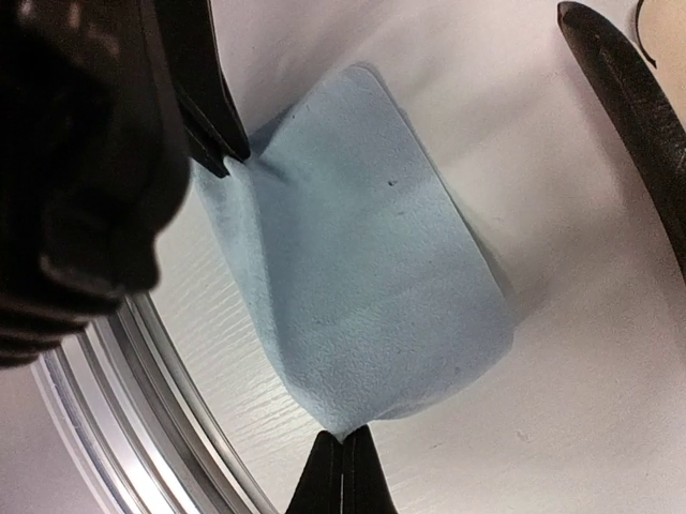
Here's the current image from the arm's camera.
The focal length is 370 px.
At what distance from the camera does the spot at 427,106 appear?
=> It's about 12.1 centimeters away.
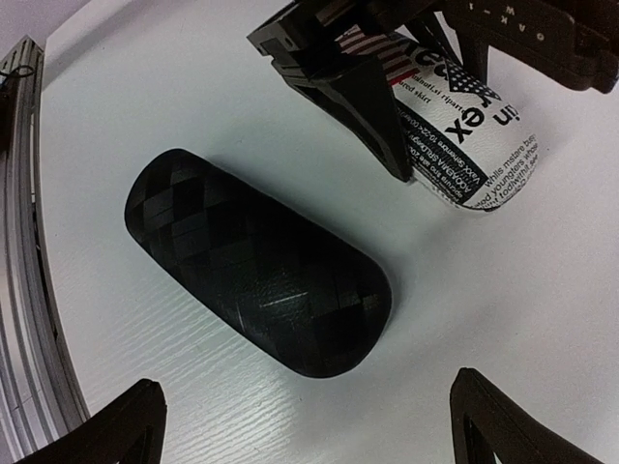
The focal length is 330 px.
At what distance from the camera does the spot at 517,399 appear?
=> It's about 12.8 centimeters away.
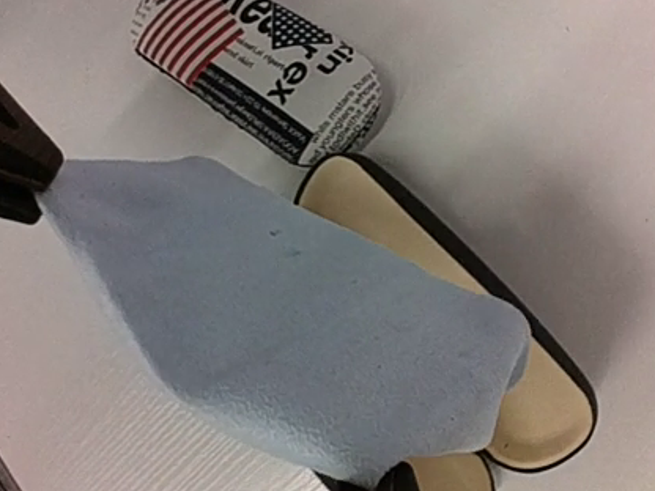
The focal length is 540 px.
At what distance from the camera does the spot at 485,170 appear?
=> It's about 24.8 centimeters away.
